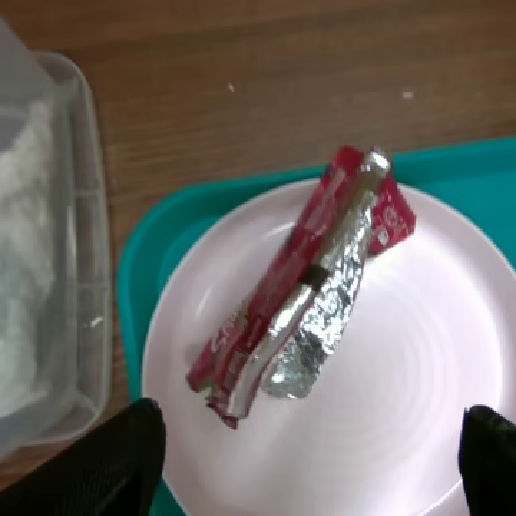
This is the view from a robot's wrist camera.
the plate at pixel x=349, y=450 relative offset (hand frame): Right by 18 mm; down by 111 mm; forward by 92 mm.
